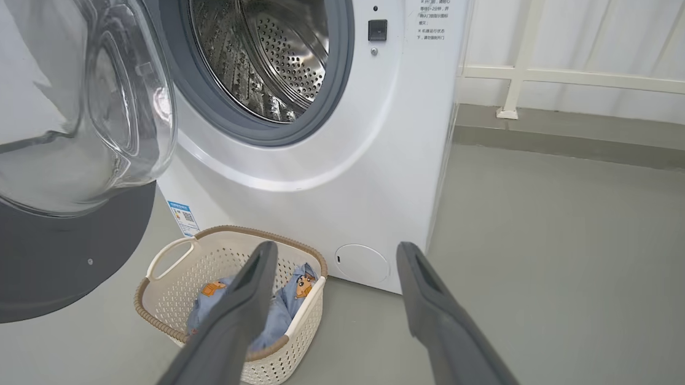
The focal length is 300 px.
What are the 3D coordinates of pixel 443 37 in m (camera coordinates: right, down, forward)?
(0.101, -0.155, 0.313)

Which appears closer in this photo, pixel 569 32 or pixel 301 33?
pixel 301 33

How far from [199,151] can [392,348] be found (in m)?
0.48

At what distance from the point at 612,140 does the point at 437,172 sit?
89.6 cm

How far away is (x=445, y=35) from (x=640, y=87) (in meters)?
0.99

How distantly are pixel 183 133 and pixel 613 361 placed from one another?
79.6 cm

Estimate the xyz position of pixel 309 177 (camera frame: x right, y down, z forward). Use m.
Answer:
(-0.054, -0.025, 0.493)

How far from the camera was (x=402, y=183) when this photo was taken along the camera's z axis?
0.42 meters

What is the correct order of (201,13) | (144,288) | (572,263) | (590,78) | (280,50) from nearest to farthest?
(144,288) → (201,13) → (572,263) → (280,50) → (590,78)

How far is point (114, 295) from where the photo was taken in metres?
0.60

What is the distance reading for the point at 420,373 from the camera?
1.515 feet

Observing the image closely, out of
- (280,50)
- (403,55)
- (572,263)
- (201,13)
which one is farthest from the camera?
(280,50)

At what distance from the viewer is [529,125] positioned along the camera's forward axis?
3.459 ft

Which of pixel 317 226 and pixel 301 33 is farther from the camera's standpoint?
pixel 301 33

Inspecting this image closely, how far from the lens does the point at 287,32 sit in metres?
0.71

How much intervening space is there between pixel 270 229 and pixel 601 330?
60.2 cm

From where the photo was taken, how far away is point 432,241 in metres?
0.70

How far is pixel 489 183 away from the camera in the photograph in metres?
0.89

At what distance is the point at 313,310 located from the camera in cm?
44.2

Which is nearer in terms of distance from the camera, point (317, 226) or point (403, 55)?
point (403, 55)

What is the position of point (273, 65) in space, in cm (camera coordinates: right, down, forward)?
(-16.7, -30.4, 72.7)

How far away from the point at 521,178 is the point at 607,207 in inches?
8.35

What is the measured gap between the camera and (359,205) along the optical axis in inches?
18.62
